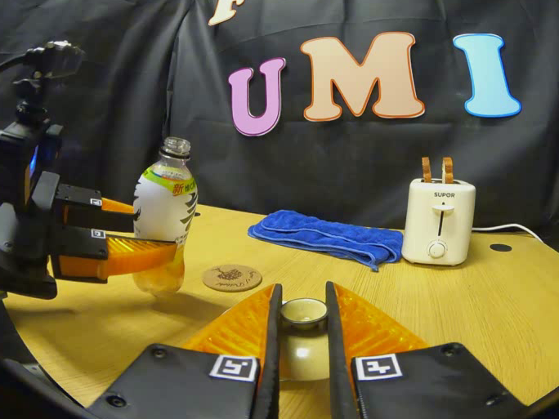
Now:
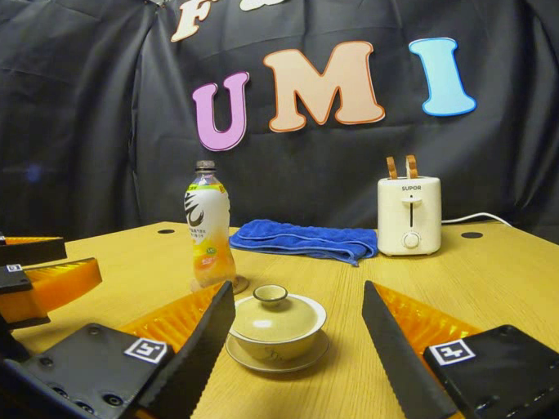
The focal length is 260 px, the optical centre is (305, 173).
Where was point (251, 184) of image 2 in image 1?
[282, 172]
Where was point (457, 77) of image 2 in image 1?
[502, 76]
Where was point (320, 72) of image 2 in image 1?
[359, 62]
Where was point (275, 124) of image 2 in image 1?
[309, 113]
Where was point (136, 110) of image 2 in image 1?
[171, 92]
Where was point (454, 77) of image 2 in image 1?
[499, 76]
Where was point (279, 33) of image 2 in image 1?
[317, 20]
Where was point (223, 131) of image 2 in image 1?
[257, 117]
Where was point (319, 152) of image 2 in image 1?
[353, 144]
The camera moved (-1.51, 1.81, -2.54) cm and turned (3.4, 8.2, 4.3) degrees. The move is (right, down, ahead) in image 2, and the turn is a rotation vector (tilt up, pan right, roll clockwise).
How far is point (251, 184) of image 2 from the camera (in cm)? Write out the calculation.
Match in image 1: (282, 172)
Lens distortion: small
Without the rotation = (282, 172) rotated by (-3.4, -8.2, -4.3) degrees = (244, 191)
Disparity in x = 244 − 251 = -7 px, too small to triangulate
Depth by eye ≈ 91.5 cm
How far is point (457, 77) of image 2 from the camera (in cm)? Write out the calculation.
Match in image 1: (502, 76)
Lens distortion: too large to triangulate
Depth by eye ≈ 66.6 cm
